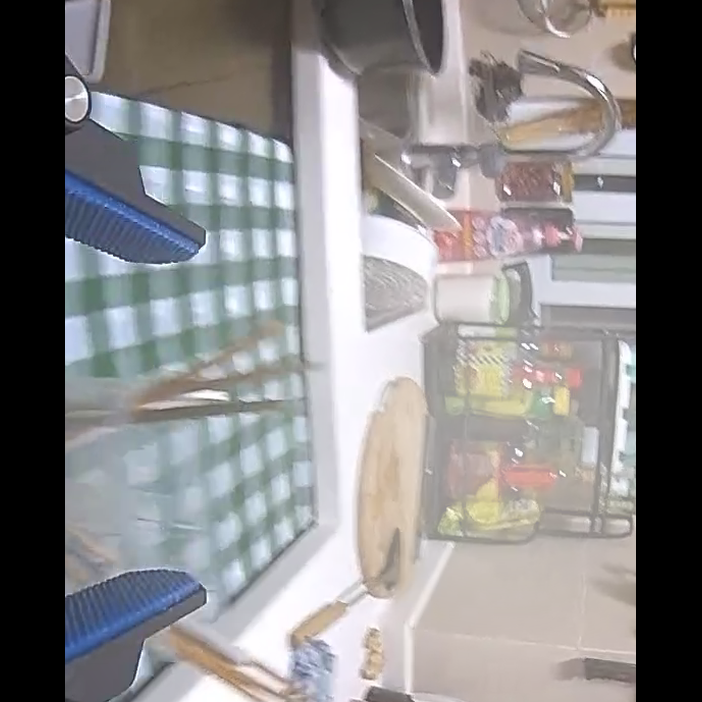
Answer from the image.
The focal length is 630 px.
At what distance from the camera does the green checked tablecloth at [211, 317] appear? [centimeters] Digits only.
59.3
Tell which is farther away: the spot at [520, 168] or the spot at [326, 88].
spot at [520, 168]
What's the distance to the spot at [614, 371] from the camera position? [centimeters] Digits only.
106.7
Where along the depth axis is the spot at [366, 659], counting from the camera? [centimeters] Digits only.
87.8
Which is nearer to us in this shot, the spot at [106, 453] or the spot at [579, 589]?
spot at [106, 453]
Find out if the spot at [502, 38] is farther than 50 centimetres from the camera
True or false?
true
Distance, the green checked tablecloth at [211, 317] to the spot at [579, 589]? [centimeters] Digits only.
78.9
